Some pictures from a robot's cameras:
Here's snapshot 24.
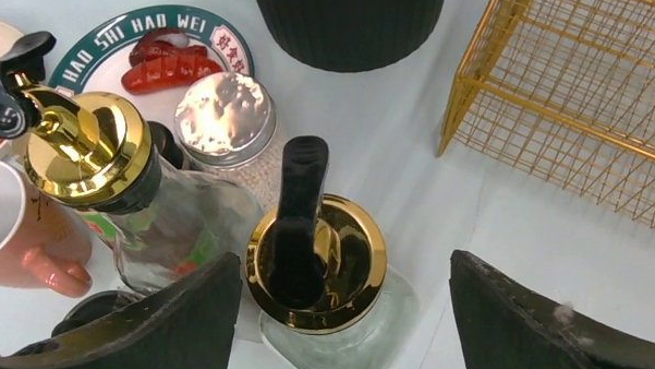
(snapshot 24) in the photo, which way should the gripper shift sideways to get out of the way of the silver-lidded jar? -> Right.
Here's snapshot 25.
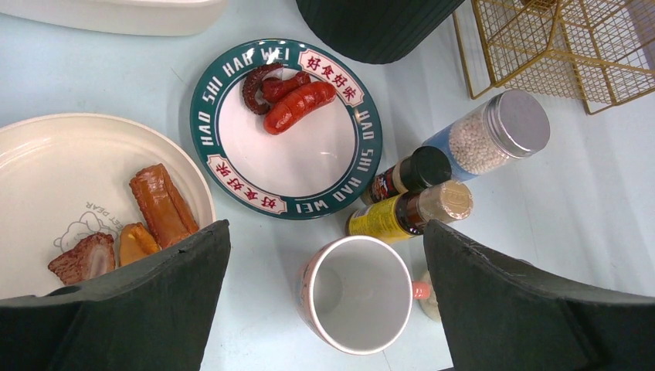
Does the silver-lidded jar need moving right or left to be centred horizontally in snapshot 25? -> Left.
